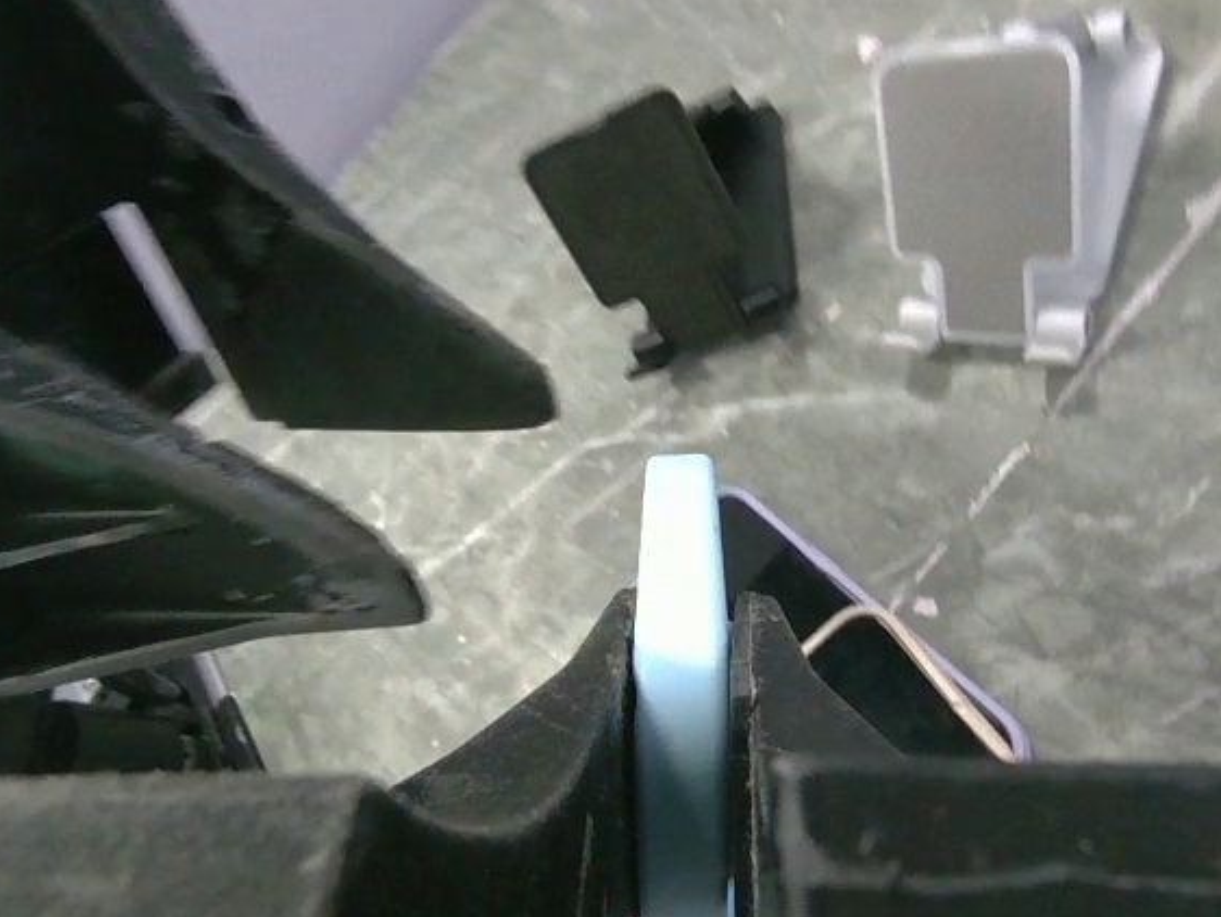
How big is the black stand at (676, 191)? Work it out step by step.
Actual span ≈ 9.5 cm
Edge pixels: (630, 104), (750, 331)
Span in pixels = √((750 - 630)² + (331 - 104)²) = 257 px
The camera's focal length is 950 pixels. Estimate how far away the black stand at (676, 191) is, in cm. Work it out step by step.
Distance = focal length · actual span / span in pixels = 950 · 9.5 / 257 = 35.1 cm
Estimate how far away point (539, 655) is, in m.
0.383
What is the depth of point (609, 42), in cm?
52.0
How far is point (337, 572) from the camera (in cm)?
14.5
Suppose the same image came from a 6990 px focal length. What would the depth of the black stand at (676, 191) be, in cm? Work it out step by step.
Distance = focal length · actual span / span in pixels = 6990 · 9.5 / 257 = 258.4 cm
